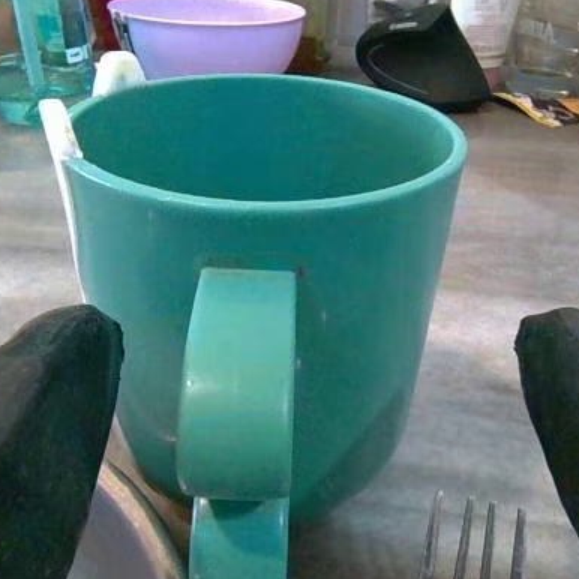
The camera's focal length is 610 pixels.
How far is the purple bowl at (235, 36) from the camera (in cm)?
41.3
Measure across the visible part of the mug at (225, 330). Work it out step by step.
Actual size ≈ 7.1 cm
Edge pixels: (90, 301), (415, 372)
Apparent size = √((415 − 90)² + (372 − 301)²) = 333 px
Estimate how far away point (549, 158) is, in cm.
38.5
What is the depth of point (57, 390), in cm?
7.3
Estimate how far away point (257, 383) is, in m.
0.08
